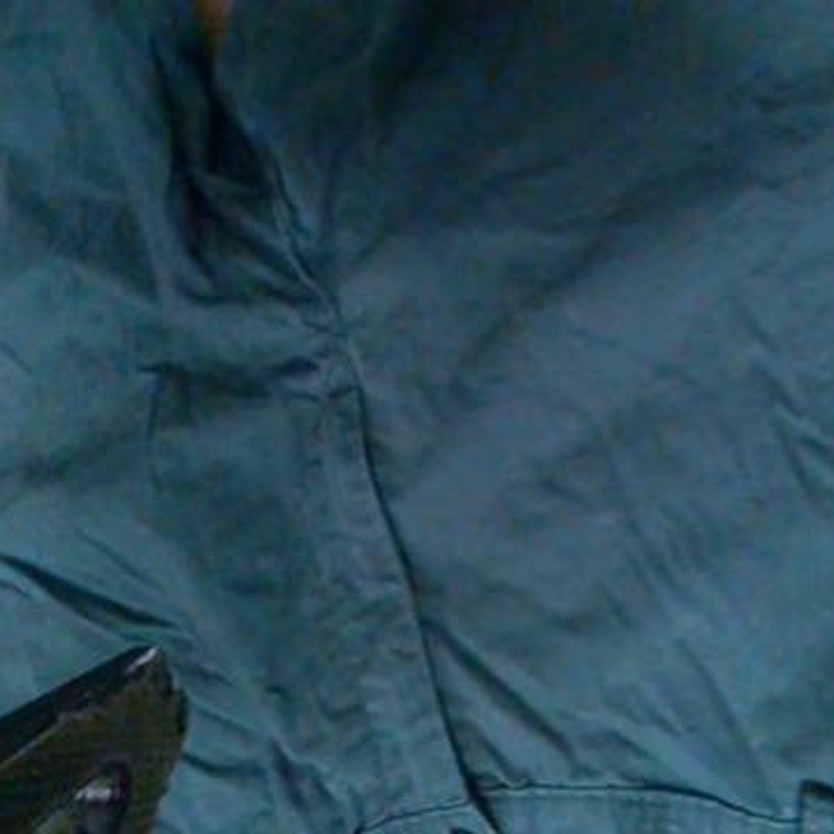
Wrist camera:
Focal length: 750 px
Q: the shorts at (580, 397) less than 7 cm from the end effector fingertips
(A) No
(B) Yes
A: (A)
